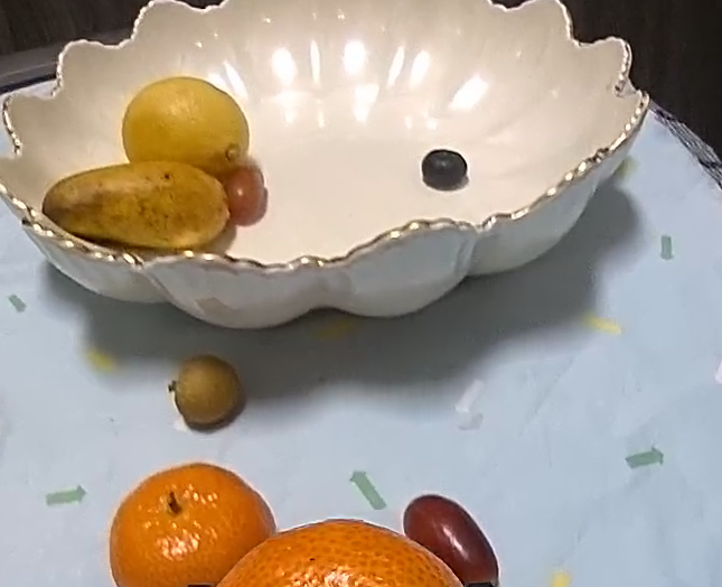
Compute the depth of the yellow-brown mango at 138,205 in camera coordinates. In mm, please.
259 millimeters
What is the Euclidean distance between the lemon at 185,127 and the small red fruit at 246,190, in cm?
4.0 centimeters
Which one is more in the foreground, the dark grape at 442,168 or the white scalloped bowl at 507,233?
The white scalloped bowl
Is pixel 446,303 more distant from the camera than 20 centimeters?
Yep
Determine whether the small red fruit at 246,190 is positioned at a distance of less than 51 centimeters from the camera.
Yep
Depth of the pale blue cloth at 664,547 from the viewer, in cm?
18.2 centimeters
